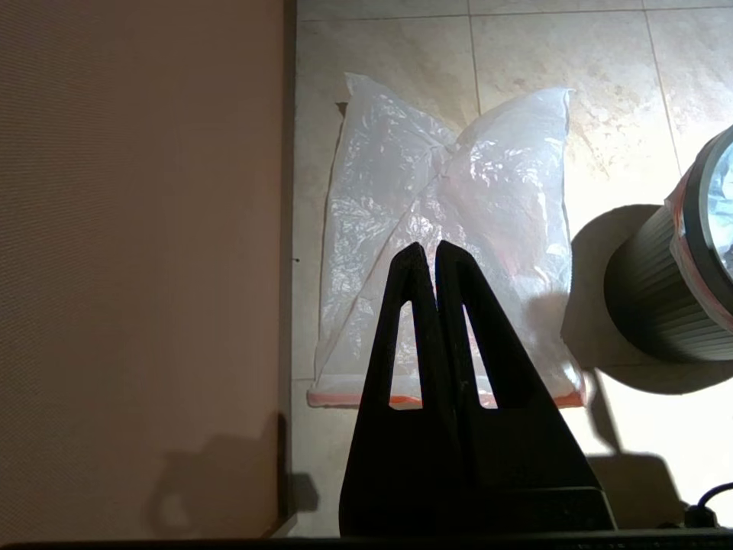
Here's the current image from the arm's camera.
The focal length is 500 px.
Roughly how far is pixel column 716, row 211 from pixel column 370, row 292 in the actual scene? 411mm
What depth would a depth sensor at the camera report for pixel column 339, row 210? 752mm
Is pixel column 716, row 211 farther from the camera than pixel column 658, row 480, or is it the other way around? pixel column 658, row 480
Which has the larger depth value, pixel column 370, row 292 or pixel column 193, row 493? pixel column 370, row 292
